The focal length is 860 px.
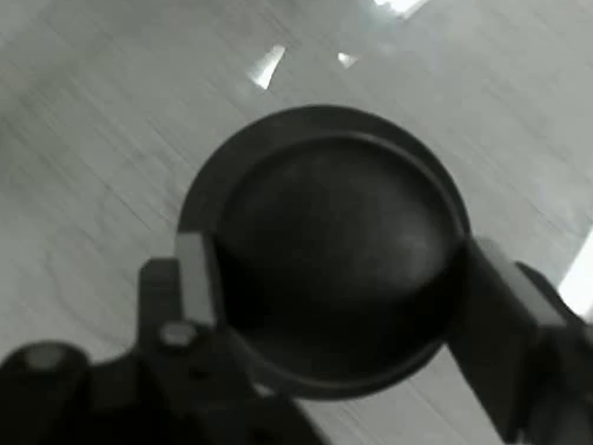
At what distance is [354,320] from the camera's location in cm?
15.9

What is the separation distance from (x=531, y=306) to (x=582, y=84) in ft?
0.661

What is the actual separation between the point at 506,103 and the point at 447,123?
0.072 ft

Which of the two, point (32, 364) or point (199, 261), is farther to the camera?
point (199, 261)

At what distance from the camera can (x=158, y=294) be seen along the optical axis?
0.464 ft

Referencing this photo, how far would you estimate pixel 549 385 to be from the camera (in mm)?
134

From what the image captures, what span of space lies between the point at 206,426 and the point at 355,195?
7.1cm

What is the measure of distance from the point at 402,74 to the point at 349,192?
173 mm

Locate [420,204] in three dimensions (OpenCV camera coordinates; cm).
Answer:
(2.2, -0.3, 16.2)

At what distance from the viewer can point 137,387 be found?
0.121 m

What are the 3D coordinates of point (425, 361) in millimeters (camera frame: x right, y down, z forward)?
(23, 25, 165)

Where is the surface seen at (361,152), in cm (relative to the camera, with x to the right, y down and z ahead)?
(1.2, -1.3, 16.2)

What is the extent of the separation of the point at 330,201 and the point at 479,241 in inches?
1.17

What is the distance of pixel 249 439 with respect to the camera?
0.098 m

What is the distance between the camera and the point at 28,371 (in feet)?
0.367

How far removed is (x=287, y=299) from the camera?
15.9 cm

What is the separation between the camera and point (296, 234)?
16.0 cm

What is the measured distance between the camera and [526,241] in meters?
0.328

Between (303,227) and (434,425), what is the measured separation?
0.190 m
